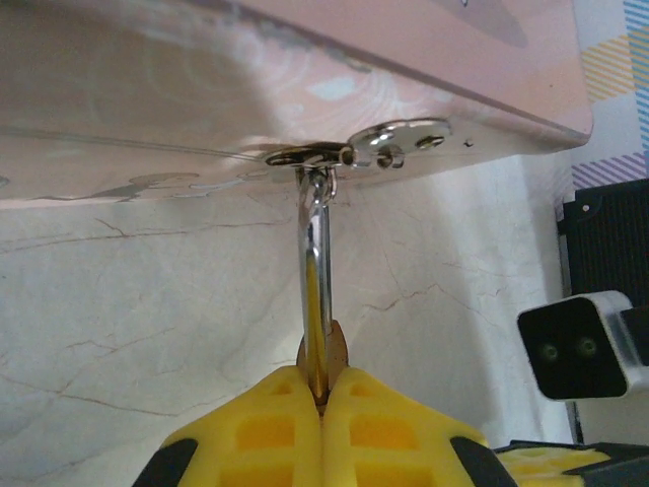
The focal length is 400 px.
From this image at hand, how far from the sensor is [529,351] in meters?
0.187

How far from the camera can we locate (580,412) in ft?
0.568

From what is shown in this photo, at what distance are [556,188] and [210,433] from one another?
0.503 metres

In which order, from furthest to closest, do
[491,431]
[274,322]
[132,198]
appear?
[491,431], [274,322], [132,198]

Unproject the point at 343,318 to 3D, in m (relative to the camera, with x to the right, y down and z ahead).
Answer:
(0.010, 0.030, 0.163)

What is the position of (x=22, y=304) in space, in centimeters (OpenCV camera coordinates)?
(-6.5, 1.3, 8.7)

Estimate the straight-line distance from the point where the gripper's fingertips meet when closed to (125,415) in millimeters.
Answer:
51

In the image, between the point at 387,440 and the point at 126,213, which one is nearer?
the point at 387,440

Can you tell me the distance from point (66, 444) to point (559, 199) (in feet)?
1.682

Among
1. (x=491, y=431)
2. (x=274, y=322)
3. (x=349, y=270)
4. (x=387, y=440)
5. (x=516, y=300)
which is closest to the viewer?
(x=387, y=440)

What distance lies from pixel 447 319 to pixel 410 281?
0.045 meters

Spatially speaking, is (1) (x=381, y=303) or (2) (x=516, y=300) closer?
(1) (x=381, y=303)

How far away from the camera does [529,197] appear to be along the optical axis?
0.377 meters

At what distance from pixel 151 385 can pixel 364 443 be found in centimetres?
6.4

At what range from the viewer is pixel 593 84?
0.585m

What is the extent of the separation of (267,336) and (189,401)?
32 mm

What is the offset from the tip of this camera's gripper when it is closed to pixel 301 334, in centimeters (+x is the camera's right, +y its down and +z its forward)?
(-0.7, -0.2, 5.3)

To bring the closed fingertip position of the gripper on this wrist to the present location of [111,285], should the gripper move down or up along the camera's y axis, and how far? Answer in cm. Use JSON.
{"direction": "up", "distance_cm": 2.5}

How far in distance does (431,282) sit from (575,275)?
28.9 cm

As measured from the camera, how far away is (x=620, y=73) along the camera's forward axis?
0.565 m

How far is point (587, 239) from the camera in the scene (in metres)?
0.412

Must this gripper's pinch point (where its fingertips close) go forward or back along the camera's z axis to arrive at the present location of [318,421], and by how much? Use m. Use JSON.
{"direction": "back", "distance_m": 0.024}

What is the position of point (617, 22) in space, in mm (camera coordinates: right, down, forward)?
(433, -322, 573)

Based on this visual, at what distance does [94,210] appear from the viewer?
0.325ft

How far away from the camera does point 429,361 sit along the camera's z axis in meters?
0.210

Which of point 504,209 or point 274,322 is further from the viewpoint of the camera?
point 504,209

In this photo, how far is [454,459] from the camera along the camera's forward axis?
0.057 metres
